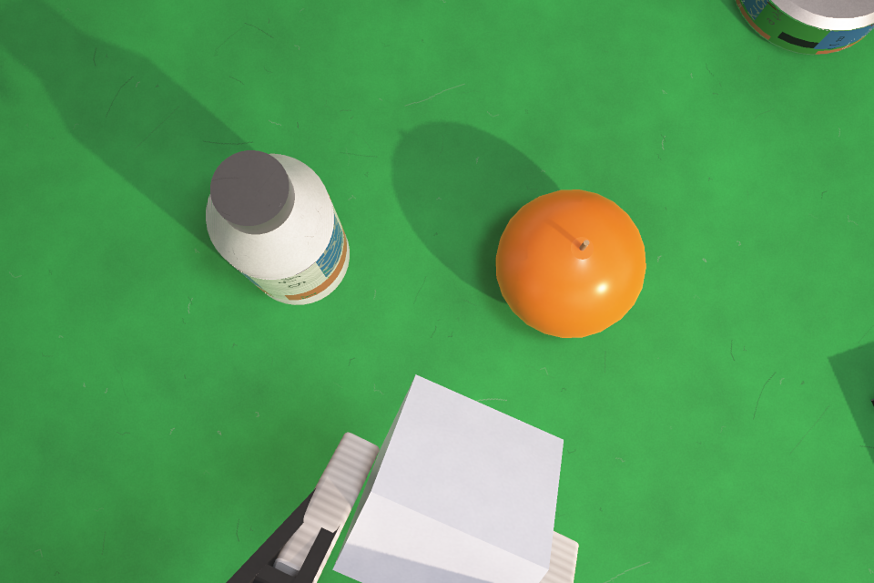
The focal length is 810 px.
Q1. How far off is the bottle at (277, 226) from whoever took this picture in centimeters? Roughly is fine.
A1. Approximately 31 centimetres.

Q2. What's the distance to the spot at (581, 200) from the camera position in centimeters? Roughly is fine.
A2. Approximately 36 centimetres.

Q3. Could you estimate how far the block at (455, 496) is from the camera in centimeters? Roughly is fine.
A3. Approximately 17 centimetres.

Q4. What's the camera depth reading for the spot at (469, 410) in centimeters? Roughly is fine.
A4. Approximately 20 centimetres.

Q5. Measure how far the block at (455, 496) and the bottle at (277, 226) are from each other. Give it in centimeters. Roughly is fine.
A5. Approximately 17 centimetres.

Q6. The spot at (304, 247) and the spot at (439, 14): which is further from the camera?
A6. The spot at (439, 14).

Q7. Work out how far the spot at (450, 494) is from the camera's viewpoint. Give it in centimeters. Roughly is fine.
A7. Approximately 17 centimetres.

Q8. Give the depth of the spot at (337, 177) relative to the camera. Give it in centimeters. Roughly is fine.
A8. Approximately 43 centimetres.

